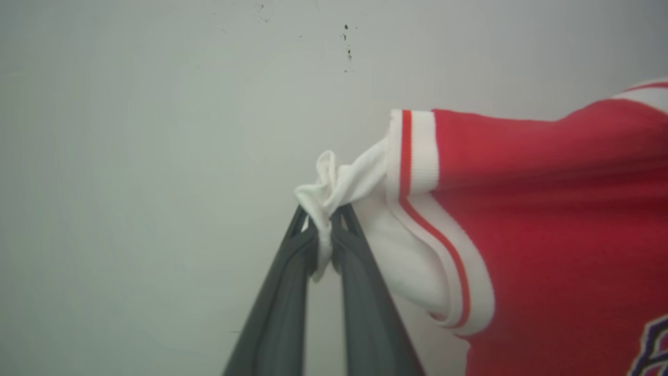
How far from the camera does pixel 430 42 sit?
1.138 feet

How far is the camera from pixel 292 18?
339mm

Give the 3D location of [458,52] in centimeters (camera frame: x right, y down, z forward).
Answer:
(17.7, -17.6, 34.7)

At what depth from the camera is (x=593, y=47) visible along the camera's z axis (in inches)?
13.27

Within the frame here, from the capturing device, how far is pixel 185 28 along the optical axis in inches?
12.94

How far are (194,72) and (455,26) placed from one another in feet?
1.180

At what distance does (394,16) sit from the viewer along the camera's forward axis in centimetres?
34.3

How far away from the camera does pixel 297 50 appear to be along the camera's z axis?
350 millimetres

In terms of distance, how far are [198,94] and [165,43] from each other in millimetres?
74

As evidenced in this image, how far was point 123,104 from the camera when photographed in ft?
1.074

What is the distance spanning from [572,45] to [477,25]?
0.461 ft

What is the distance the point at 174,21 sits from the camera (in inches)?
12.82

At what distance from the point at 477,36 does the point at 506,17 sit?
0.144ft

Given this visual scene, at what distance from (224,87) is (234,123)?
0.050m

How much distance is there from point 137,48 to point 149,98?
6.6cm

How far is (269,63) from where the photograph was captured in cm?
34.7

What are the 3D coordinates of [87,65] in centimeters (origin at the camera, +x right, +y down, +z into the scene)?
(-31.8, -14.9, 31.7)

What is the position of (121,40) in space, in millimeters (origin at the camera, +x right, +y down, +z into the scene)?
(-274, -182, 321)
